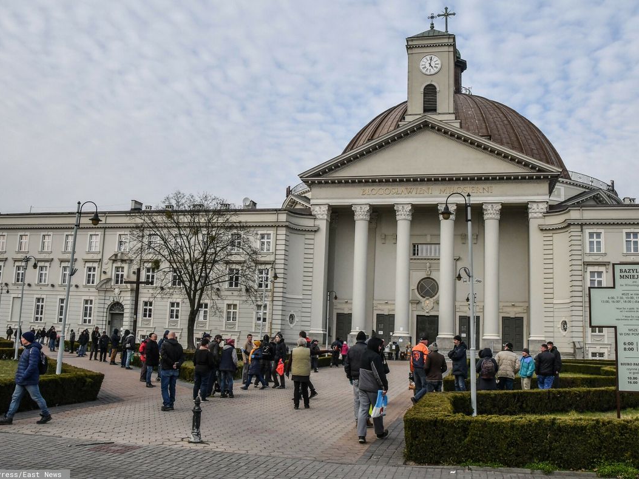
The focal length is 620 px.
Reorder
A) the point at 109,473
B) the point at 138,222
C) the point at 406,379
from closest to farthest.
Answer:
the point at 109,473 → the point at 406,379 → the point at 138,222

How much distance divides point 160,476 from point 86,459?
1994mm

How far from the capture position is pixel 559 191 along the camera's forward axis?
209 feet

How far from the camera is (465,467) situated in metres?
11.3

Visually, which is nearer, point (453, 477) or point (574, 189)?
point (453, 477)

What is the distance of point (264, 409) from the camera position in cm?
1881

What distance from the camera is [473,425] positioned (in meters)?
11.6

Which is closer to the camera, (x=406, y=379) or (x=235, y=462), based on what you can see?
(x=235, y=462)

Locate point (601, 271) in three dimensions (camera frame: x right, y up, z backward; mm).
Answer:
(21208, -2398, -46356)

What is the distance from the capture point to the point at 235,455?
1218cm

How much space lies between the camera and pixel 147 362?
2306cm

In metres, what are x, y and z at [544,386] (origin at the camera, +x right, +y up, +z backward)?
(7.71, -5.05, -21.19)

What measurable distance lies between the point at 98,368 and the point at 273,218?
26.2 meters

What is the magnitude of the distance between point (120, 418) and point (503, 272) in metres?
42.3

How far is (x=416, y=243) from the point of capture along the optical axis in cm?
5530

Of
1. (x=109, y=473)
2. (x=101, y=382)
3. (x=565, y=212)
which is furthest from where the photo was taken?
(x=565, y=212)

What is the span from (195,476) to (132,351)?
2289cm

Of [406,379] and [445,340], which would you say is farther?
[445,340]

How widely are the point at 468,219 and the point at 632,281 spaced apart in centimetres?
602

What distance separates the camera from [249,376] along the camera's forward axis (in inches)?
953

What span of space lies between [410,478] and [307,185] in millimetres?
45525

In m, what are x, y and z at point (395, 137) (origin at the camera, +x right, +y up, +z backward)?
(6.41, 8.56, -52.02)

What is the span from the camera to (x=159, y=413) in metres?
17.3
